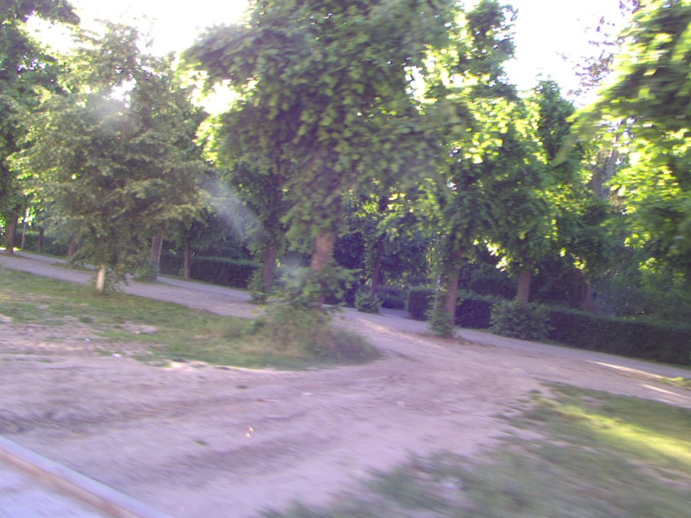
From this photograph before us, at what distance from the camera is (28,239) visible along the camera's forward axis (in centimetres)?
5735

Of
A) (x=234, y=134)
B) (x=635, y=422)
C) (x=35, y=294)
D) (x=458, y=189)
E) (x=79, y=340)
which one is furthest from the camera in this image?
(x=458, y=189)

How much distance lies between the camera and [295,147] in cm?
1190

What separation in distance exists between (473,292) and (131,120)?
20.0 meters

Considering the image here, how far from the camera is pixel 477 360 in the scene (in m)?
13.2

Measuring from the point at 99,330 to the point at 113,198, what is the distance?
525 centimetres

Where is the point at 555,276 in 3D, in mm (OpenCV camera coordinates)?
(10767, 858, 28904)

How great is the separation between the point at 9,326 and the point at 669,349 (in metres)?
23.9

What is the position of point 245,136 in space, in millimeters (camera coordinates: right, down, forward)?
(-1762, -2072, 10160)

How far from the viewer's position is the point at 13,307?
36.1 ft

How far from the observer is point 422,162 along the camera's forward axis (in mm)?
9142

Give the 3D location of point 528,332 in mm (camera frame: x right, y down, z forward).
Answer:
(7125, 2753, 21927)

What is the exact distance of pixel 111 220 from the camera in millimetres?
14537

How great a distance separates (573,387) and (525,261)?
1308 centimetres

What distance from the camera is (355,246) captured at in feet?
134

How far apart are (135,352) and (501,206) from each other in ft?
35.0

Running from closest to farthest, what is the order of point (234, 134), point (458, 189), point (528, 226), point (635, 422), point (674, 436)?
point (674, 436) → point (635, 422) → point (234, 134) → point (458, 189) → point (528, 226)

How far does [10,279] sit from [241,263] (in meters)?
21.8

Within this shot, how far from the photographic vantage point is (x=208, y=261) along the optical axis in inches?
1592

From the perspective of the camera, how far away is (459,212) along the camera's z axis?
14.8 m

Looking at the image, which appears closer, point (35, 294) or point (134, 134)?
point (35, 294)

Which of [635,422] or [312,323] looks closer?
[635,422]

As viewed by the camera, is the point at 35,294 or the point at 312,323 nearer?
the point at 312,323
